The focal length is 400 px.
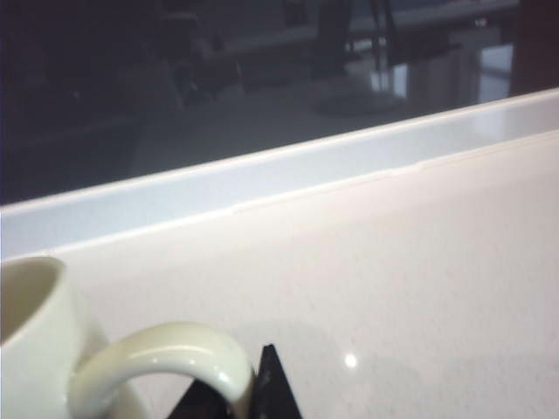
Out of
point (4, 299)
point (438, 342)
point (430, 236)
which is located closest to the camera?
point (4, 299)

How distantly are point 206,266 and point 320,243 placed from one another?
4.06 inches

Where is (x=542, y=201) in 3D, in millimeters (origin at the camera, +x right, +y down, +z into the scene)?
(242, -7, 374)

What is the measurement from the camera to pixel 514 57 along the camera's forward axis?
19.14 inches

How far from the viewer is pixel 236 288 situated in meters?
0.311

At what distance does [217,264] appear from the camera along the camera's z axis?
1.139 ft

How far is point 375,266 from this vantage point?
31.3cm

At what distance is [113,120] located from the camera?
1.315 feet

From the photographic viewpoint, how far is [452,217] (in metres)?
0.367

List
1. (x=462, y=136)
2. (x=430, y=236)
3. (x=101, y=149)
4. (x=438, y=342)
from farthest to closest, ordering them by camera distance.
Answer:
(x=462, y=136) → (x=101, y=149) → (x=430, y=236) → (x=438, y=342)

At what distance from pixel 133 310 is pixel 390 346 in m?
0.191

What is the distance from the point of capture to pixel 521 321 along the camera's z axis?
0.791ft

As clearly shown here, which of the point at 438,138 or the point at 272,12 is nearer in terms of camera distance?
the point at 272,12

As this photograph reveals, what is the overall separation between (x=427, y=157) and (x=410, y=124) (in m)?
0.048

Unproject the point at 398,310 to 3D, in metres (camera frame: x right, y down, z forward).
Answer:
(0.076, 0.068, 0.264)

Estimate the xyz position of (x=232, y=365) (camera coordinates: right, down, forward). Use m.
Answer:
(-0.010, 0.032, 0.081)

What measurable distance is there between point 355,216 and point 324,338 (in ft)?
0.550

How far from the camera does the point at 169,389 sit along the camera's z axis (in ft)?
0.755

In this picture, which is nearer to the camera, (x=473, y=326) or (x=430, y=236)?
(x=473, y=326)

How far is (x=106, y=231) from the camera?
0.421 m

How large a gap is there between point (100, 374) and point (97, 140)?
373 millimetres

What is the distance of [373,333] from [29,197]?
0.366 m

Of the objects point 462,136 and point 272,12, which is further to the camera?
point 462,136
